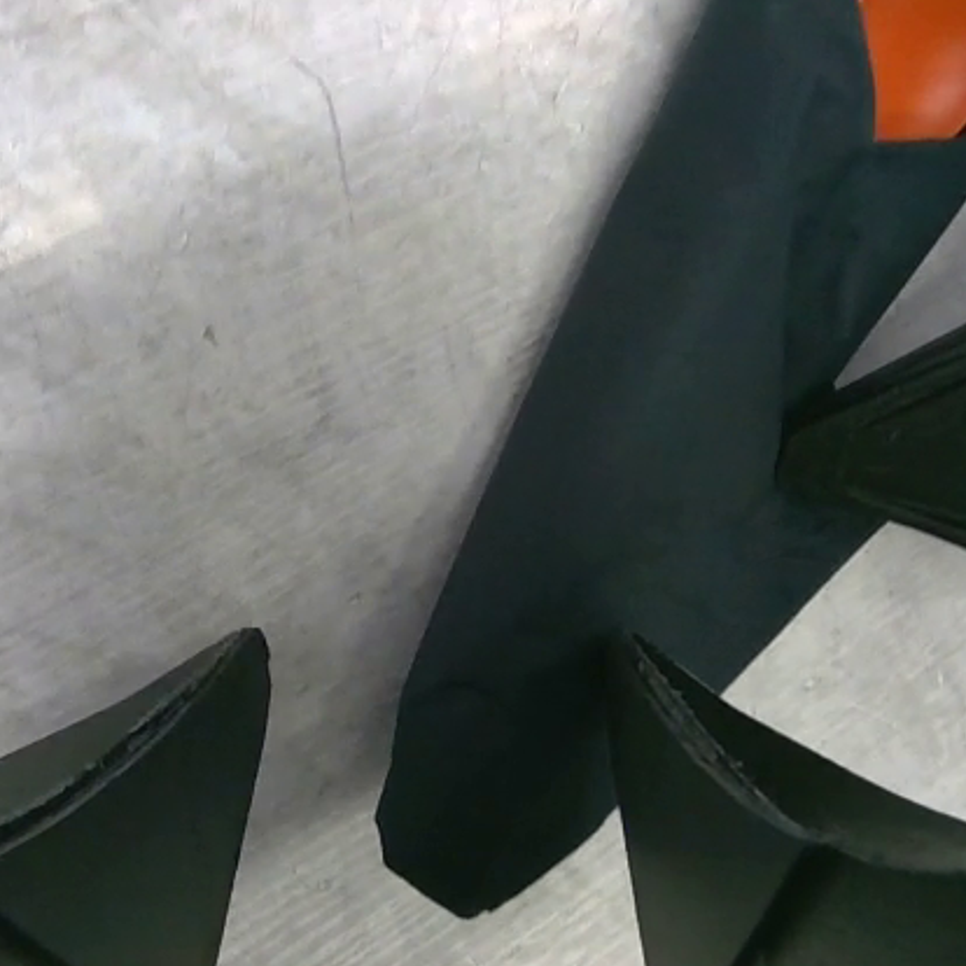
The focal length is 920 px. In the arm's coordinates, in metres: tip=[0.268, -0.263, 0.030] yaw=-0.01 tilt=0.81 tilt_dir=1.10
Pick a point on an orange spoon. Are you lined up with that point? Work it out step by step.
Orange spoon: pixel (939, 31)
Spot straight below the gripper: (419, 635)
Error right in the picture ≈ 0.095 m
Error up in the picture ≈ 0.106 m
Picture right, in the arm's axes = (cos(yaw), sin(yaw)) = (cos(-0.01), sin(-0.01)) = (1.000, -0.010)
Picture up, in the arm's axes = (-sin(yaw), cos(yaw)) = (0.010, 1.000)
Move = error right * picture right + error up * picture up = 0.095 * (1.000, -0.010) + 0.106 * (0.010, 1.000) = (0.096, 0.105) m
New position = tip + move = (0.268, -0.263) + (0.096, 0.105) = (0.364, -0.158) m
Distance to move = sqrt(0.096^2 + 0.105^2) = 0.142 m
Lined up (within 0.02 m)? 0.142 >= 0.02, so no
